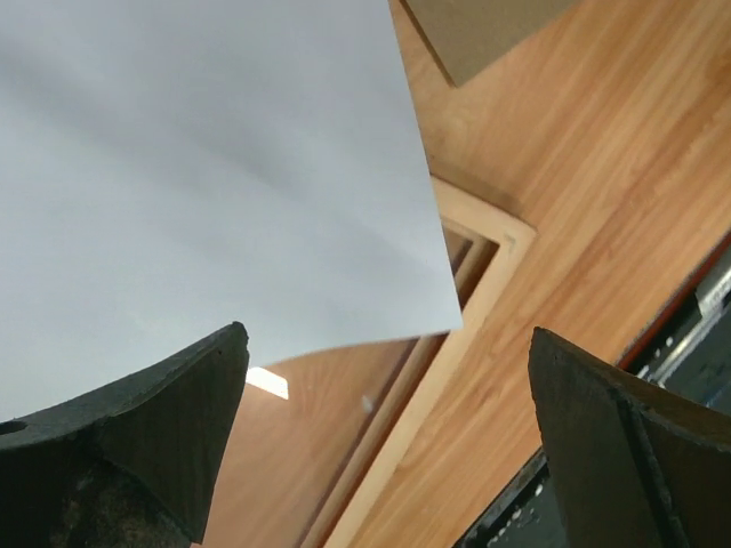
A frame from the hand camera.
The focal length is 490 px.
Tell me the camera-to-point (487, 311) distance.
Approx. 0.243 m
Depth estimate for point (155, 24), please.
Approx. 0.191 m
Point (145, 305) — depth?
Approx. 0.233 m
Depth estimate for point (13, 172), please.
Approx. 0.204 m
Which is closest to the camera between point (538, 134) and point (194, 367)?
Point (194, 367)
